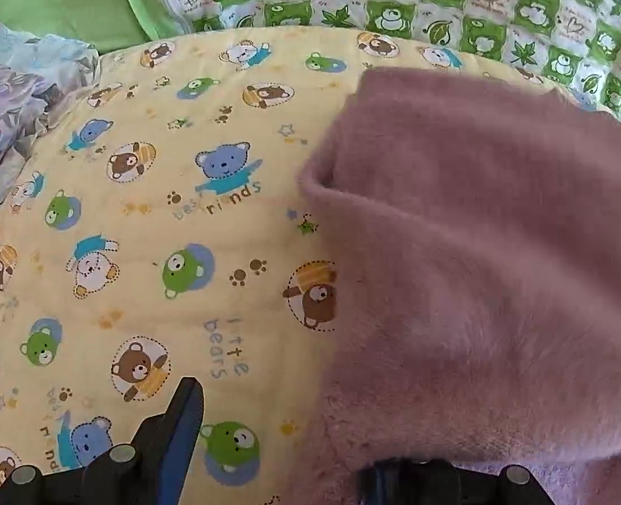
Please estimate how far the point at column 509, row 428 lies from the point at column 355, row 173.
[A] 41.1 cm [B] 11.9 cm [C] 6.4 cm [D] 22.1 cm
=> [B] 11.9 cm
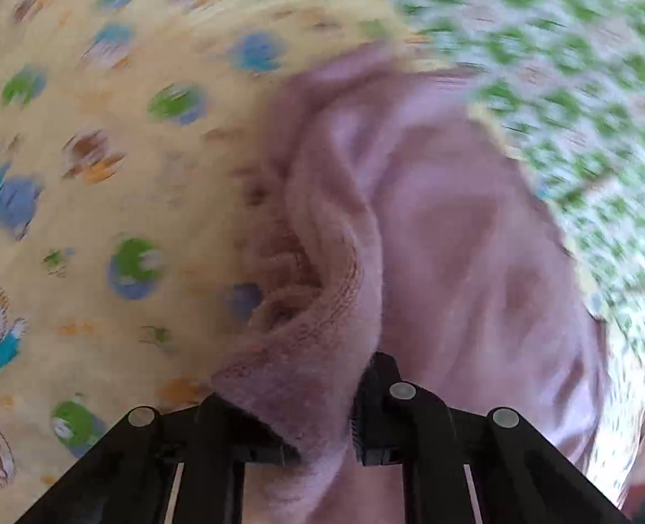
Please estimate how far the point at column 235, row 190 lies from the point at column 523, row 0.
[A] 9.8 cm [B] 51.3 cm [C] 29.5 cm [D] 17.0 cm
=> [C] 29.5 cm
